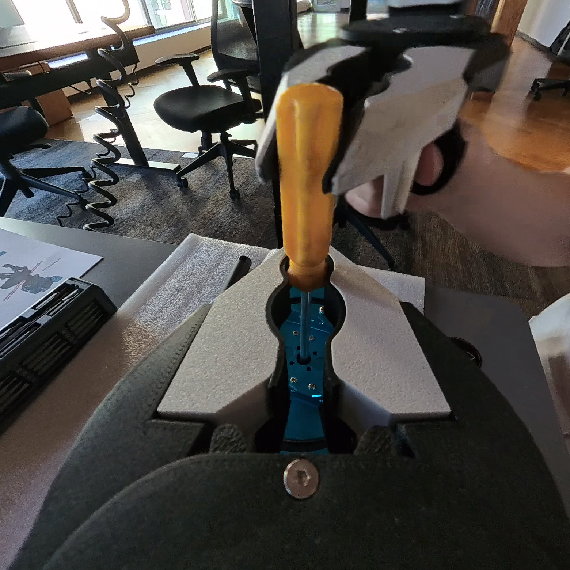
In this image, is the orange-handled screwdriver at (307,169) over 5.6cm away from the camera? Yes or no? yes
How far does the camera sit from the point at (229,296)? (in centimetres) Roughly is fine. 10cm
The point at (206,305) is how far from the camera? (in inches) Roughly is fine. 4in
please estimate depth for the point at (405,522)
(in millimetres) 45mm
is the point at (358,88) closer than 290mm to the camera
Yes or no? yes
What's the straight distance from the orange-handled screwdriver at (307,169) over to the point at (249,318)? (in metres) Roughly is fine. 0.05m
